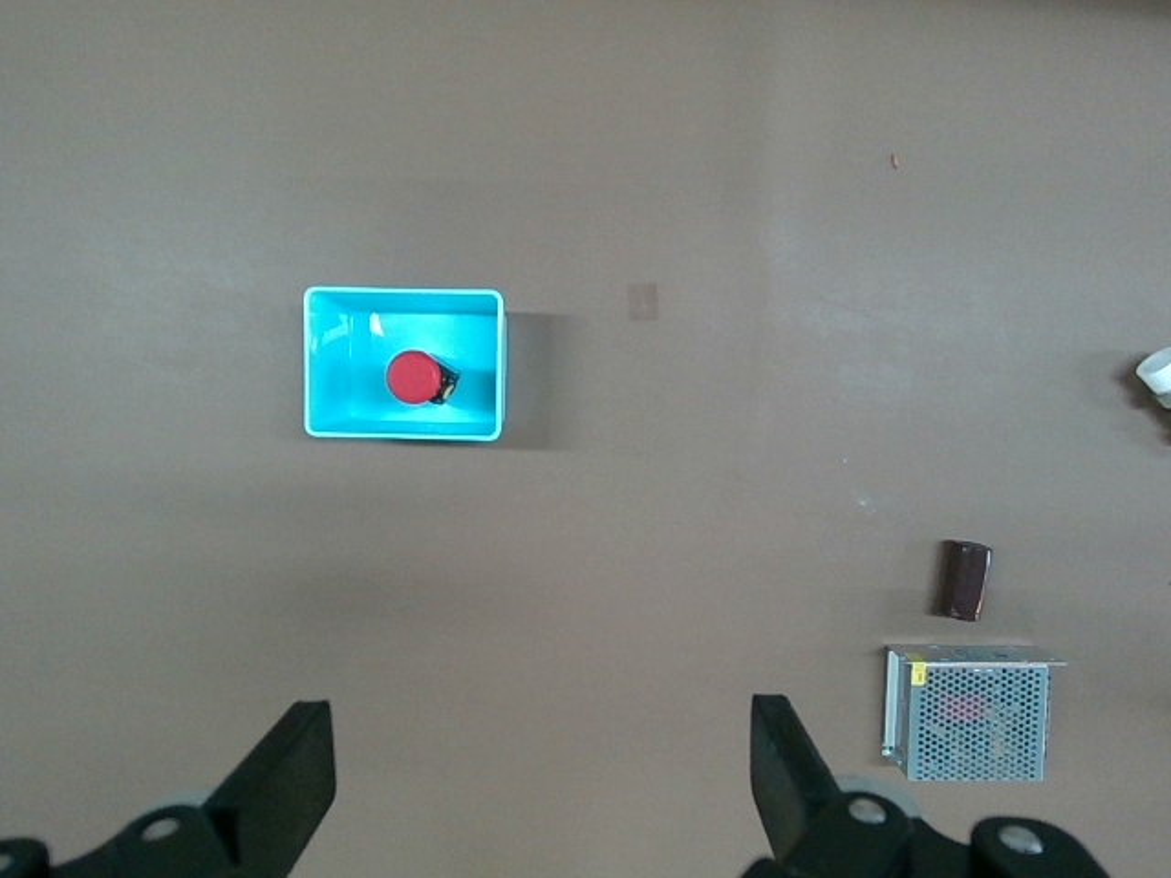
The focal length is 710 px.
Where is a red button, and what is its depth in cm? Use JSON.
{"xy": [412, 374], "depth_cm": 49.9}
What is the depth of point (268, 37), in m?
0.557
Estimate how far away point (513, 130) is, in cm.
56.1
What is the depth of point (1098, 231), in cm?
56.1
